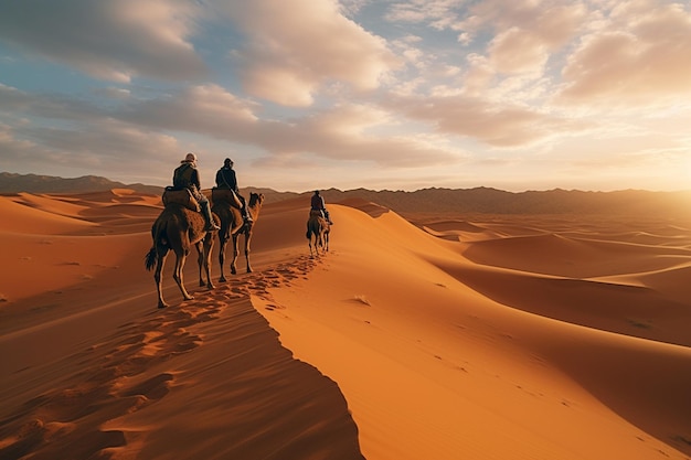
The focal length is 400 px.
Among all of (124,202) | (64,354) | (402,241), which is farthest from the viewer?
(124,202)

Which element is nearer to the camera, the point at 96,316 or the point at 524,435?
the point at 524,435

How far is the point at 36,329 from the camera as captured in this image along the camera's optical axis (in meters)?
8.91

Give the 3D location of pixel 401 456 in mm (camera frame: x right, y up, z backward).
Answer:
(374, -1520, -2654)

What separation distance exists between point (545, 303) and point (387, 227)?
648 inches

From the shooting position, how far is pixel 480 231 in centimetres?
5172

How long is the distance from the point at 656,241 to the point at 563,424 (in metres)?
46.5

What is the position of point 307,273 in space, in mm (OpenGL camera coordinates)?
(-1084, -1225, -11242)

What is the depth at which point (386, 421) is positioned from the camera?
3086mm

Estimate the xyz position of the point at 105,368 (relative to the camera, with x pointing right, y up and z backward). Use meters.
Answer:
(-2.86, -1.66, -4.71)

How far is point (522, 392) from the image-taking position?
6602 millimetres

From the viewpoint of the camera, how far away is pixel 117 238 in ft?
71.3

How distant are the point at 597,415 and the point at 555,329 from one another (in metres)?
4.04

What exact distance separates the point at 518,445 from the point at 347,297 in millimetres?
6062

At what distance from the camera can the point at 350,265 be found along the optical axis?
44.2 ft

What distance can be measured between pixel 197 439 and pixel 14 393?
3713 mm

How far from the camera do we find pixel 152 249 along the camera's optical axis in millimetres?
7945

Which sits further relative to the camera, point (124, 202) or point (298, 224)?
point (124, 202)

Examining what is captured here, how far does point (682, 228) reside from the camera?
5594 centimetres

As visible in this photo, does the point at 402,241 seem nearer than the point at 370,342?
No

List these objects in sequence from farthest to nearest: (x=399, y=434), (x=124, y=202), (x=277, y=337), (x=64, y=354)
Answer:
(x=124, y=202) → (x=64, y=354) → (x=277, y=337) → (x=399, y=434)

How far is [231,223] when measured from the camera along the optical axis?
33.1 ft

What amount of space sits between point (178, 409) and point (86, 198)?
3107 inches
